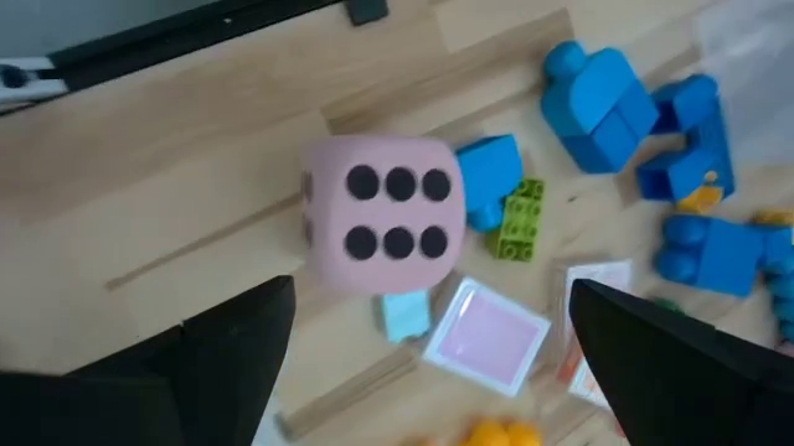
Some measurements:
Taken left-right from the claw, the green block at x=511, y=240 is located 3 inches right.
In the gripper's frame, the small blue block at x=406, y=307 sits relative to its pointing line, up or down, at 4 inches down.
Measured from the fingertips, the pink die is 4 inches away.
